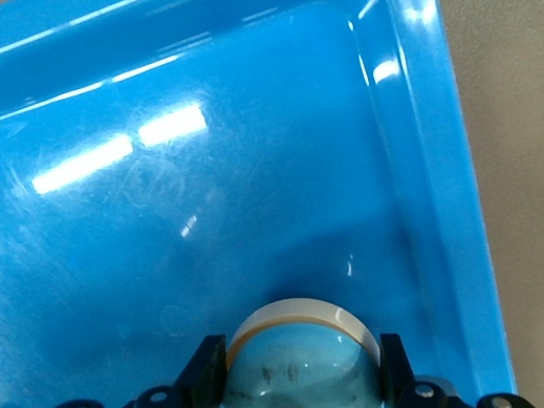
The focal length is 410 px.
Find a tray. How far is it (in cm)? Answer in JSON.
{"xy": [452, 192], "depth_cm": 12.8}
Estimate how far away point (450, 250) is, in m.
0.134
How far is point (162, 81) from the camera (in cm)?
15.5
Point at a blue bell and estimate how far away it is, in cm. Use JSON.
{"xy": [300, 370], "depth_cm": 13.3}
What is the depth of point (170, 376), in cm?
20.0
